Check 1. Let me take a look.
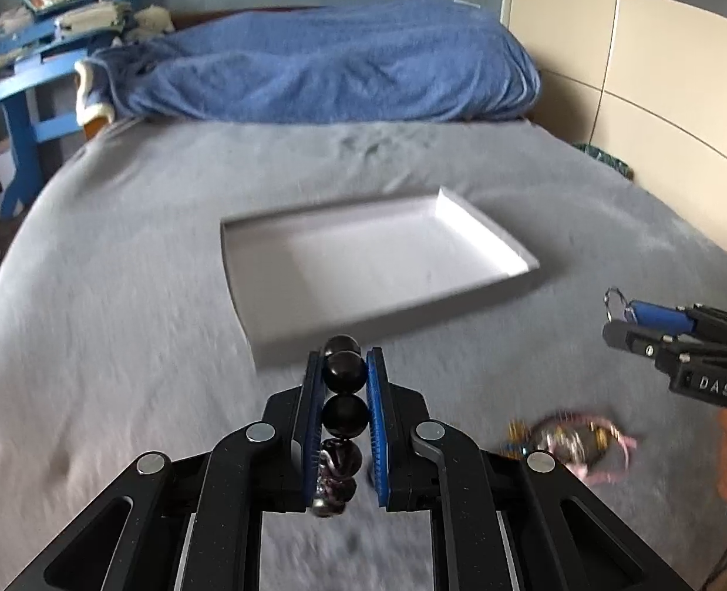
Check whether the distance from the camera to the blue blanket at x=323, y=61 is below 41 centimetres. nope
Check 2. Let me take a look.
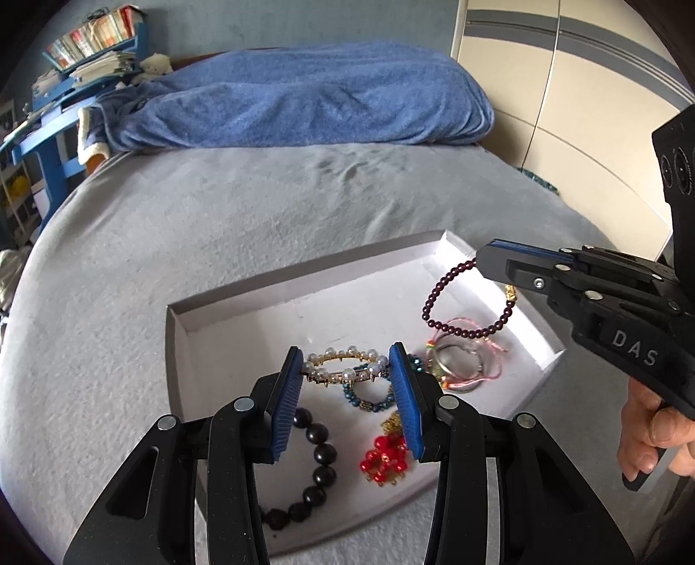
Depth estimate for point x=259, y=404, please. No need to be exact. Around 8 centimetres.
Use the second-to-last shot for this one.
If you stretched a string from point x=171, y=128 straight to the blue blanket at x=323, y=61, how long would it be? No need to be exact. Just about 45 centimetres.
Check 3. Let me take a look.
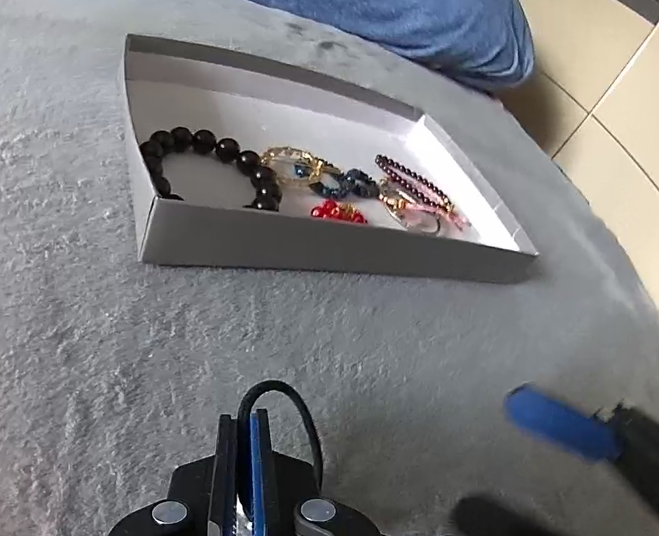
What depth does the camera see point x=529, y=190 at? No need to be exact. Close to 61 centimetres.
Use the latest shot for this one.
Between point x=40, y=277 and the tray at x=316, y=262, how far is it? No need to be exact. Straight line: 12 centimetres.
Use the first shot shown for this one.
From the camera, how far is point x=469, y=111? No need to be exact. The depth is 91 centimetres.
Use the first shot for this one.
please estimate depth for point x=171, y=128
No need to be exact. I'd say 75 centimetres.
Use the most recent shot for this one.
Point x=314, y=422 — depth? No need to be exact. 16 centimetres or so.
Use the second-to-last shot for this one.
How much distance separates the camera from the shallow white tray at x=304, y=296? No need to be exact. About 24 centimetres.
